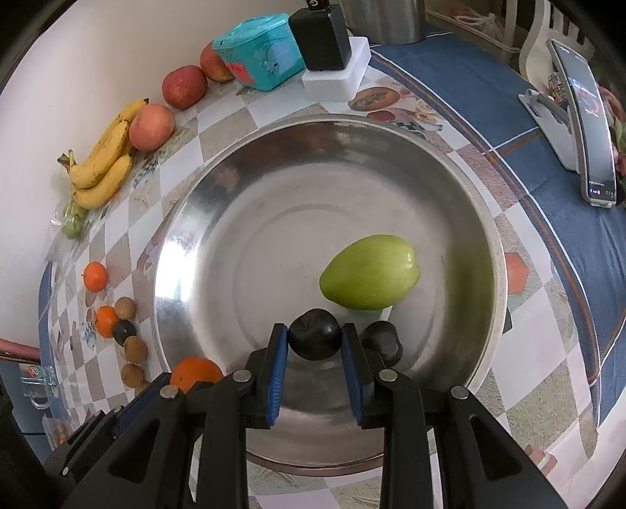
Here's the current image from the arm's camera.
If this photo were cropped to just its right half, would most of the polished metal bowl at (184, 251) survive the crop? no
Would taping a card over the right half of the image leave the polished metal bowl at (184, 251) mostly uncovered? yes
